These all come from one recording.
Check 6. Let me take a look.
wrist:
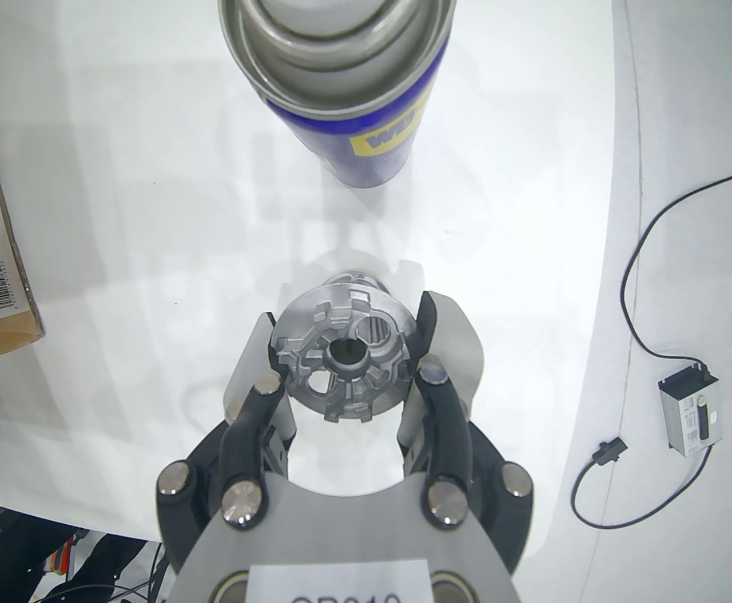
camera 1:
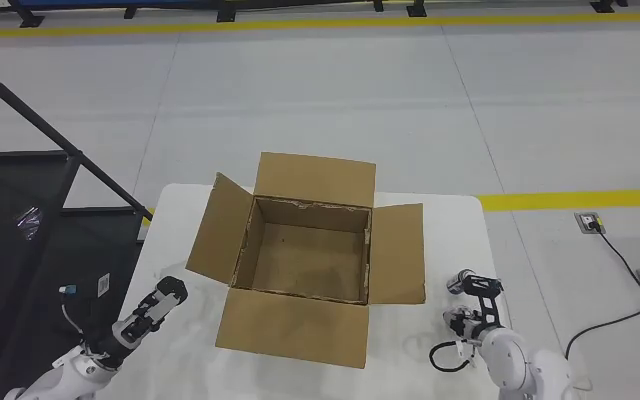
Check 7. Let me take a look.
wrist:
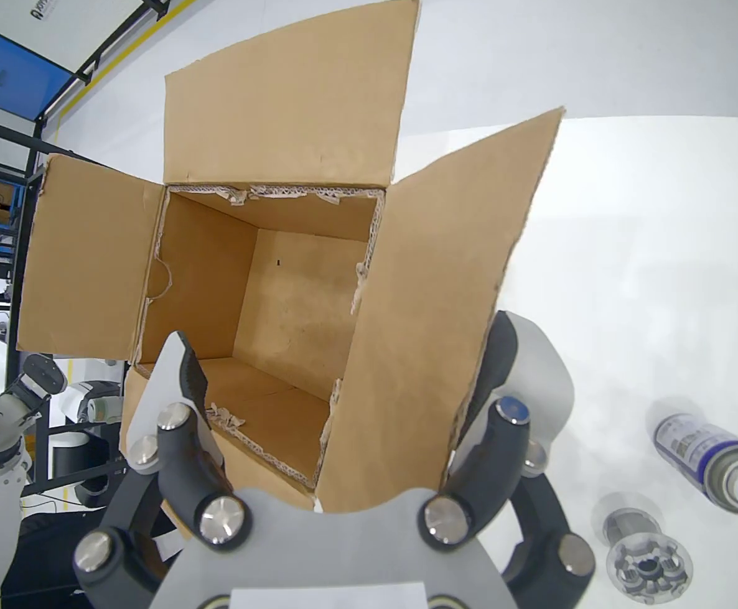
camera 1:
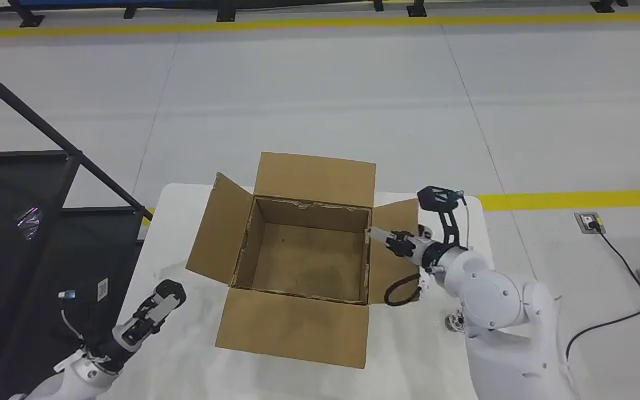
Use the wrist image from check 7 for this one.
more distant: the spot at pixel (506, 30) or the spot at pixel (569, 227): The spot at pixel (506, 30)
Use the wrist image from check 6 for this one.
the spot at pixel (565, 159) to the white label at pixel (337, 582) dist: 16.4 cm
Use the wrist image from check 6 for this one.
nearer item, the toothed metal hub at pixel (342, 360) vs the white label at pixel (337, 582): The white label
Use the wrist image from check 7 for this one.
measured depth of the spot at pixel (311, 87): 22.6 cm
